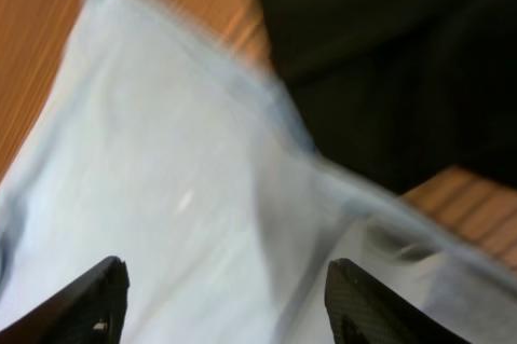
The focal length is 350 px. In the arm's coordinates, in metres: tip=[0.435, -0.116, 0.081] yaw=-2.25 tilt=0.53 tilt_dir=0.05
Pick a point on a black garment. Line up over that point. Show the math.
Black garment: at (421, 41)
Where the gripper would land: (289, 211)
Gap right in the image ≈ 0.056 m
Gap up in the image ≈ 0.077 m
Image right, in the arm's axes = (cos(yaw), sin(yaw)) = (cos(-2.25), sin(-2.25)) = (-0.628, -0.778)
Image up, in the arm's axes = (-sin(yaw), cos(yaw)) = (0.778, -0.628)
Move = gap right × image right + gap up × image up = 0.056 × (-0.628, -0.778) + 0.077 × (0.778, -0.628) = (0.025, -0.092) m
Target = tip + move = (0.435, -0.116) + (0.025, -0.092) = (0.460, -0.208) m
Length of the move = √(0.025² + (-0.092)²) = 0.095 m
Lined up before moving (within 0.02 m)? 0.095 ≥ 0.02, so no
